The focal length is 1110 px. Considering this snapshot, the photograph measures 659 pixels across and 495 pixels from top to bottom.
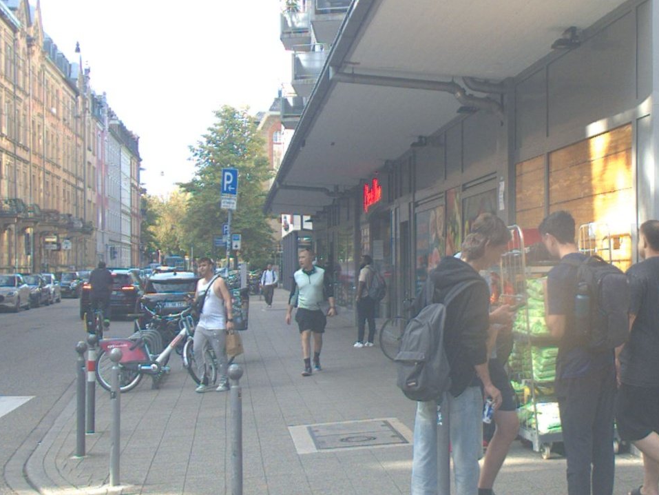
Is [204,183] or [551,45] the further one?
[204,183]

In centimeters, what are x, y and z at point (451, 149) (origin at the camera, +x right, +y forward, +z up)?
(178, 1613, 137)

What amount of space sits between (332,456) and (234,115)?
235 feet

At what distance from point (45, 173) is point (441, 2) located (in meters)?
74.2

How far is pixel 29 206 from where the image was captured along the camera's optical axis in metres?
74.3

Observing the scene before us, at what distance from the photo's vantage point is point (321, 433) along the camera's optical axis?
10.3 meters

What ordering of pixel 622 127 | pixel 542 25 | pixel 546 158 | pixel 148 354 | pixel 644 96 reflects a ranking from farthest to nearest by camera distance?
pixel 148 354, pixel 546 158, pixel 542 25, pixel 622 127, pixel 644 96

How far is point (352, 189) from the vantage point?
97.2 feet

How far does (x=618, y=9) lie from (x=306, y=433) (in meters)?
4.59

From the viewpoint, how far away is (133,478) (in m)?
8.50

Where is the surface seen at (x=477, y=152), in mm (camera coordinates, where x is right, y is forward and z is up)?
(1902, 14219, 1172)

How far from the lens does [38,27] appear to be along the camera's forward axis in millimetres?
78185

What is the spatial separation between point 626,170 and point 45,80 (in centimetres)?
7609

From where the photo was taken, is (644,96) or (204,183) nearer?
(644,96)

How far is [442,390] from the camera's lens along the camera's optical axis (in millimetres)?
5962

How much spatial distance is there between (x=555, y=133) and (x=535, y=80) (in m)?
1.22

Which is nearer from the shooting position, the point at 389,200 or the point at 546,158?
the point at 546,158

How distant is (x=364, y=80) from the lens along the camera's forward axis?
39.9 ft

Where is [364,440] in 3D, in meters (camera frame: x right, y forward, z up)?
(0.31, 9.61, -1.60)

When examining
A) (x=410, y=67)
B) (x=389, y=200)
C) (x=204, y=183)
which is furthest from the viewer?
(x=204, y=183)

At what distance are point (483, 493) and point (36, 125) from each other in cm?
7491

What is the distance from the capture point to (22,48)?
72144mm

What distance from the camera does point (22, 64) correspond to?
72.3 metres
